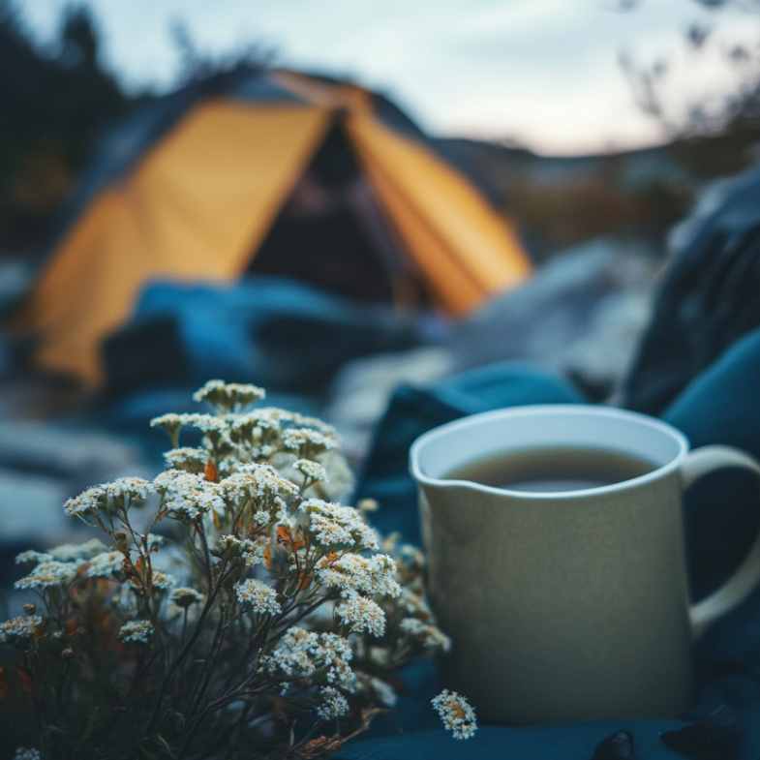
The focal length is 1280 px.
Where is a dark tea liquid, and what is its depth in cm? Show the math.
Pixel: (553, 469)
Edge pixels: (446, 472), (655, 467)
Apparent size = √((655 - 446)² + (472 - 467)²) = 209 px
Real size ≈ 6.9 cm
Distance from the camera = focal length × real size / apparent size = 1280 × 6.9 / 209 = 42.3 cm
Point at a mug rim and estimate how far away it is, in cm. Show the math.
Pixel: (542, 411)
Edge pixels: (409, 454), (687, 444)
Apparent size = √((687 - 409)² + (454 - 444)²) = 278 px
Real size ≈ 9.0 cm
Distance from the camera = focal length × real size / apparent size = 1280 × 9.0 / 278 = 41.4 cm
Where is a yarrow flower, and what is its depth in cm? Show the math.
Pixel: (221, 604)
Edge pixels: (17, 587), (424, 592)
Apparent size = √((424 - 17)² + (592 - 587)²) = 407 px
Real size ≈ 12.1 cm
Distance from the camera = focal length × real size / apparent size = 1280 × 12.1 / 407 = 38.1 cm
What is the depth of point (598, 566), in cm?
38.8
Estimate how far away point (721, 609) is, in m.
0.407
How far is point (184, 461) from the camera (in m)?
0.385
